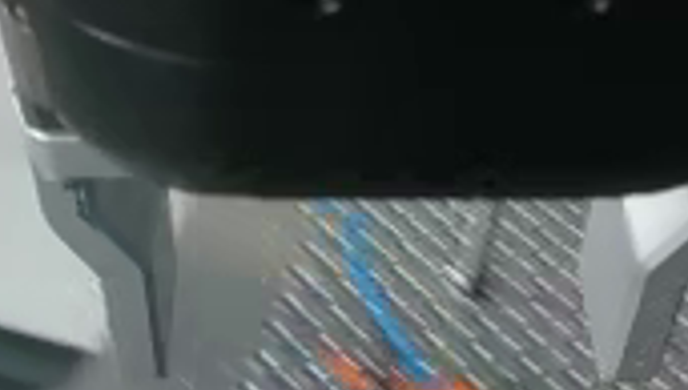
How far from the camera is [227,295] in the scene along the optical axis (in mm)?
507

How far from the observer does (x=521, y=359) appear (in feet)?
1.64

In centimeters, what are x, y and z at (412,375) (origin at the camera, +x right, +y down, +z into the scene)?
(2.7, 7.2, 48.2)

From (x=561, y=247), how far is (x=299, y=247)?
0.12 m

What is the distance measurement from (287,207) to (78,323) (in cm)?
100.0

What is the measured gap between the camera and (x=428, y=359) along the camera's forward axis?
1.614ft

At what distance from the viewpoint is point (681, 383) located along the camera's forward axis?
50.3 centimetres

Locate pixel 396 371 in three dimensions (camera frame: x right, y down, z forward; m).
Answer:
(0.021, 0.070, 0.482)

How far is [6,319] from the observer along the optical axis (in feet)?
4.90

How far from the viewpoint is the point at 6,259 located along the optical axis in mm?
1593

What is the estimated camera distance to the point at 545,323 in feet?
1.72

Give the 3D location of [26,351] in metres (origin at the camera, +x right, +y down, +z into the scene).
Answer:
(-0.133, 0.066, 0.504)

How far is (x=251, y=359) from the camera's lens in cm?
47.6

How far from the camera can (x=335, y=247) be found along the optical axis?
54.9 cm
